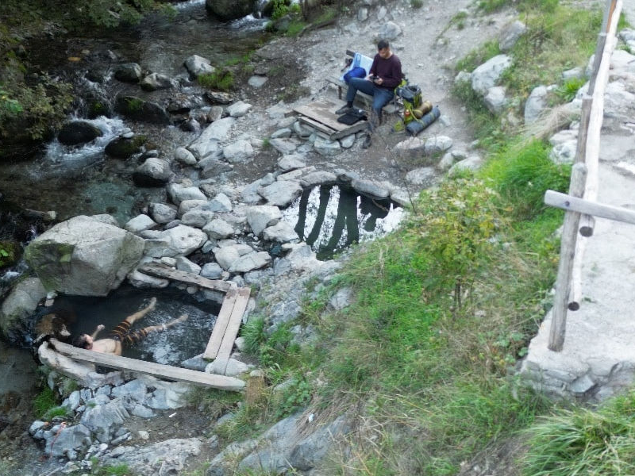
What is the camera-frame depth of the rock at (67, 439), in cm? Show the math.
Edge pixels: (45, 441), (90, 441)
Real span across the view ~ 35.7 cm
Span in pixels = 90 - 45 = 45 px
Focal length ~ 930 px
Depth = focal length * real span / span in pixels = 930 * 35.7 / 45 = 737.8 cm
